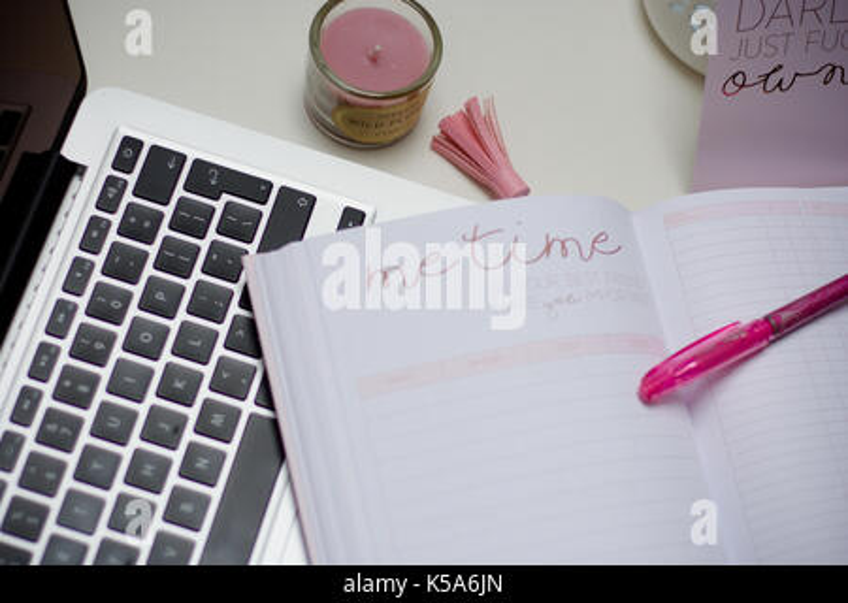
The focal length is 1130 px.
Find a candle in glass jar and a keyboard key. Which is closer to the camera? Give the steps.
Candle in glass jar: at (375, 49), depth ≈ 48.3 cm
Keyboard key: at (245, 494), depth ≈ 42.9 cm
Compare the depths: 42.9 < 48.3
Answer: keyboard key
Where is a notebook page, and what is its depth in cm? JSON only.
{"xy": [498, 409], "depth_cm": 43.0}
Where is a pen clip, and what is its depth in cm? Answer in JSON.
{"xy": [679, 364], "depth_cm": 44.4}
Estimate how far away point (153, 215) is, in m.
0.46
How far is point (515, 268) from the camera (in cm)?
45.0
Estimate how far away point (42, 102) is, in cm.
47.2
